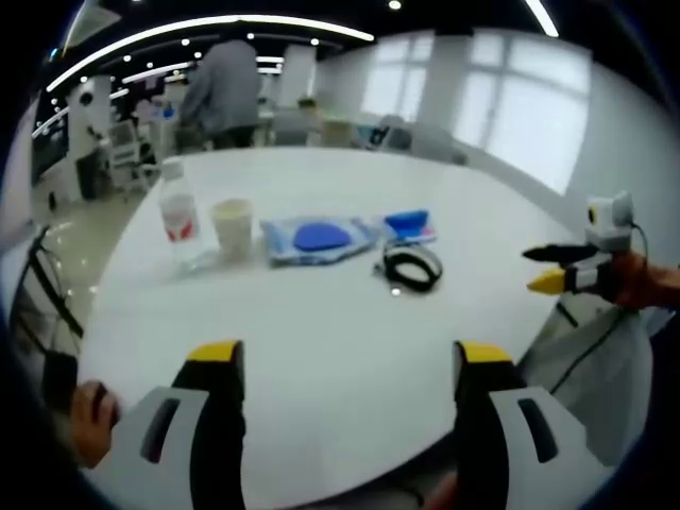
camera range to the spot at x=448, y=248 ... 20 in
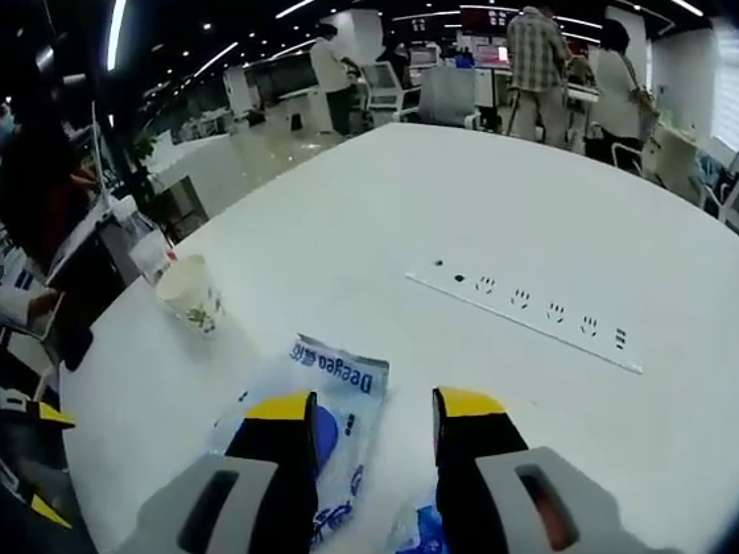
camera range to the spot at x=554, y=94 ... 58 in
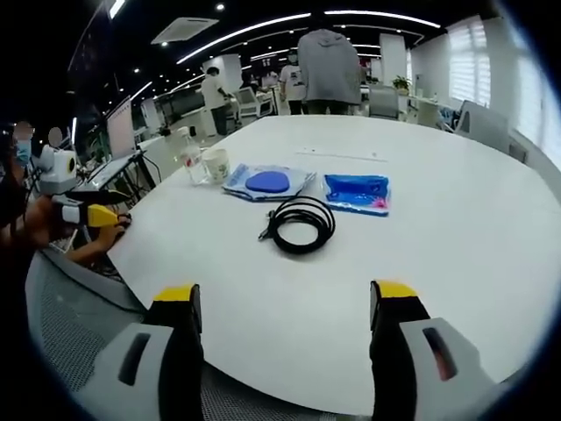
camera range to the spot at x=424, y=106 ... 76 in
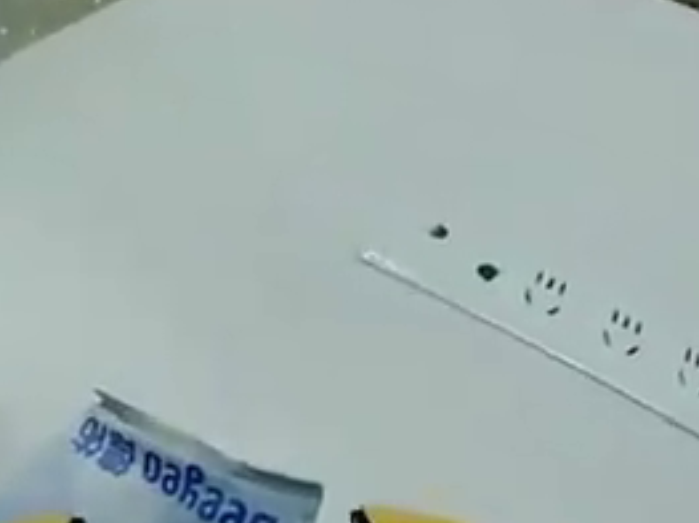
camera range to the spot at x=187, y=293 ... 10 in
